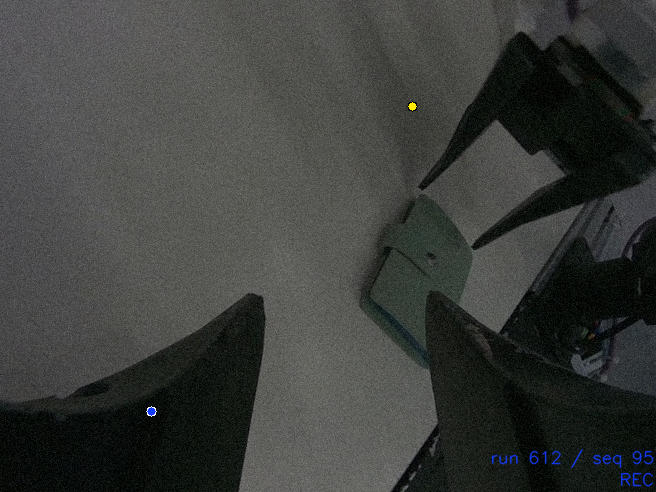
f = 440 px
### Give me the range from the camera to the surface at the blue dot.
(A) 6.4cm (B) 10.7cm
A

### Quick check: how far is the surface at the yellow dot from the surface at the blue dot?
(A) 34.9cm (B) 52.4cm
A

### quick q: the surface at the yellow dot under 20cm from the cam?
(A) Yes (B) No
B

